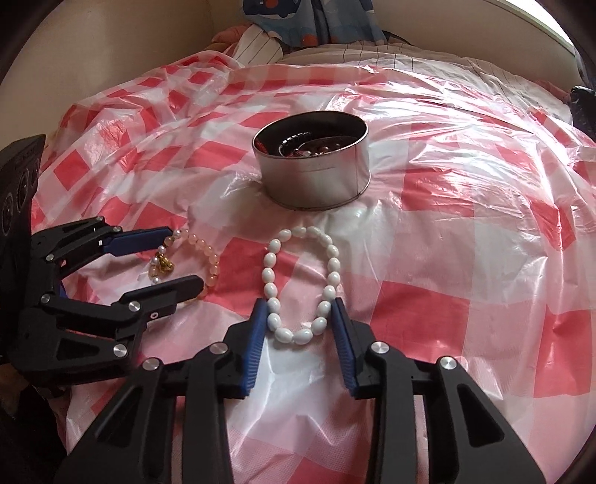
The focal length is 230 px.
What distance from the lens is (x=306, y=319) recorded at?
0.121 meters

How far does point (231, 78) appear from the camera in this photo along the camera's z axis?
0.470 m

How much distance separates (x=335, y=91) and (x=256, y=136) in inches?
9.72

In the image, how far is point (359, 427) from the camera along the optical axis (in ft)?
0.255

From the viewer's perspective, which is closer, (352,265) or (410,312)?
(410,312)

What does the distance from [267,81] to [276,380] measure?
0.583m

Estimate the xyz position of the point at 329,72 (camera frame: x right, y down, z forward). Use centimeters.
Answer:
(6.7, -38.8, 38.7)

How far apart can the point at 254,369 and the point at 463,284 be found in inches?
4.65

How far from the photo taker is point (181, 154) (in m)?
0.246

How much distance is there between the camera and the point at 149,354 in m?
0.110

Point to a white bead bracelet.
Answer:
(301, 282)

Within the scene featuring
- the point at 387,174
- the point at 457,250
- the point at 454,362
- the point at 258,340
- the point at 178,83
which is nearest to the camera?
the point at 454,362

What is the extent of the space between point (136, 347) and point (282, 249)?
0.351 ft

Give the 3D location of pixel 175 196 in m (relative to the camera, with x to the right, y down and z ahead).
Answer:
(-0.119, -0.051, 0.195)

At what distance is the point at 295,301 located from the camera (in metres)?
0.128

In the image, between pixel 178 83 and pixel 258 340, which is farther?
pixel 178 83

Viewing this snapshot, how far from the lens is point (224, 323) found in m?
0.125

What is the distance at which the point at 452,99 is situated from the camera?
277mm
